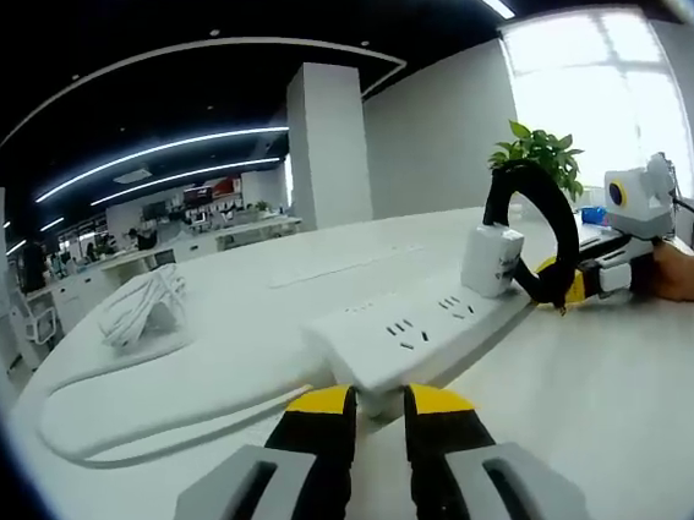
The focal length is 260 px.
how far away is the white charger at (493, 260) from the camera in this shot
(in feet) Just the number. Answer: 0.5
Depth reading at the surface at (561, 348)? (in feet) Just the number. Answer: 0.4
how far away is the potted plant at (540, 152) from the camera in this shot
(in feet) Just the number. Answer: 2.1
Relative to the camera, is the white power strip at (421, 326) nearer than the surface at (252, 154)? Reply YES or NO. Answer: YES
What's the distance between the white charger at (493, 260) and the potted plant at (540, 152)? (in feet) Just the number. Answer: 2.7
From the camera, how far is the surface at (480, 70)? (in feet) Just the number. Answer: 6.2
